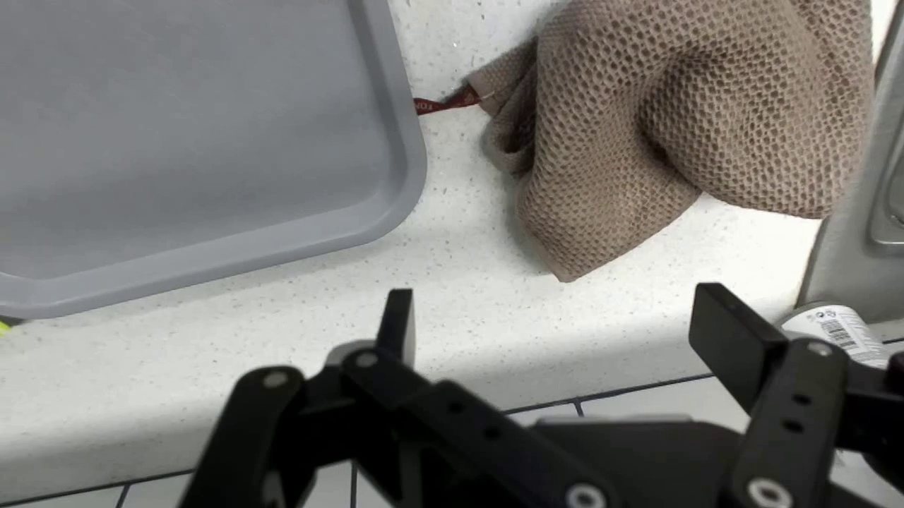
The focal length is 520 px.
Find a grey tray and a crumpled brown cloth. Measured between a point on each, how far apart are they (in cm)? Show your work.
Grey tray: pixel (282, 141), depth ≈ 29.6 cm
Crumpled brown cloth: pixel (607, 141), depth ≈ 29.3 cm
Difference in the image plane ≈ 18.6 cm
Depth difference = 29.6 - 29.3 = 0.3 cm
Straight-line distance = √(difference in the image plane² + depth difference²) = √(18.6² + 0.3²) = 18.6 cm
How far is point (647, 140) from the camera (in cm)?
31.5
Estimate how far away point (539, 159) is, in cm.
27.9
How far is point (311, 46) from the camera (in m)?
0.27
